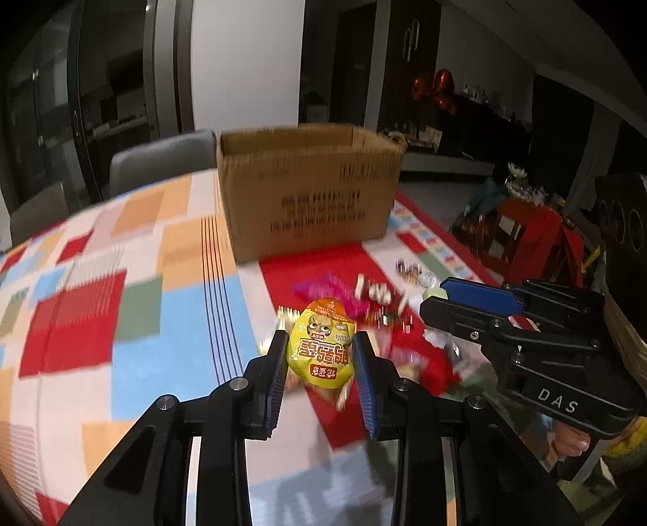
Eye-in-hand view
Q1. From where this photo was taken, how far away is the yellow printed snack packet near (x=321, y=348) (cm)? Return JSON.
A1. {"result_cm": 11.2}

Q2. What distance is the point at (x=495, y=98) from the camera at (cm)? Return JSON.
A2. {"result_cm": 214.2}

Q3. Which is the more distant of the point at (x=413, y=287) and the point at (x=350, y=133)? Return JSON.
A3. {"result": "point at (x=350, y=133)"}

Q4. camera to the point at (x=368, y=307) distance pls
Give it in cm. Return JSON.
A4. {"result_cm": 27.1}

